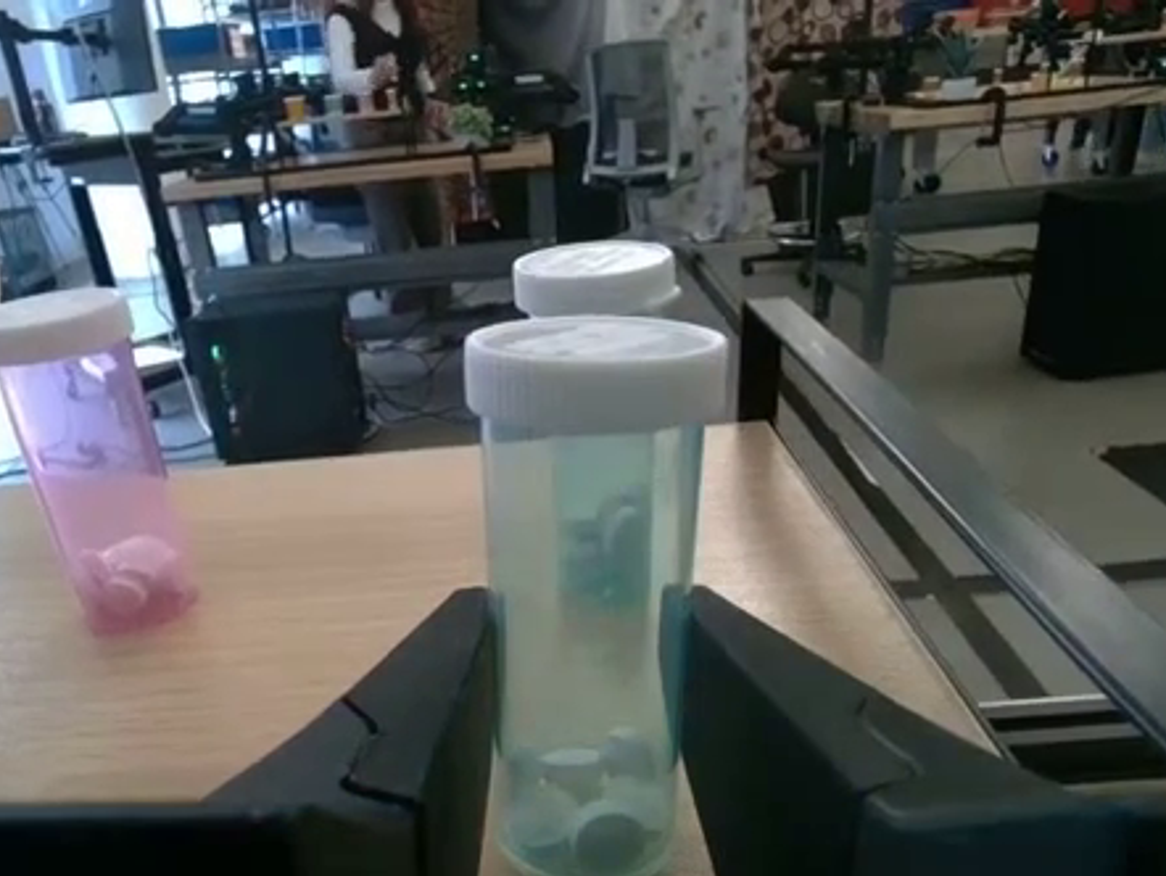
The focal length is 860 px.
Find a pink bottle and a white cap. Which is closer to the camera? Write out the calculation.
Pink bottle: pixel (51, 339), depth: about 13.9 cm
White cap: pixel (573, 373), depth: about 8.3 cm
Compare the depths: 8.3 < 13.9
Answer: white cap
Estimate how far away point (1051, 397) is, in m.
2.617
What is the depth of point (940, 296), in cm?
358.9
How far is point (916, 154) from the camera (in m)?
3.341
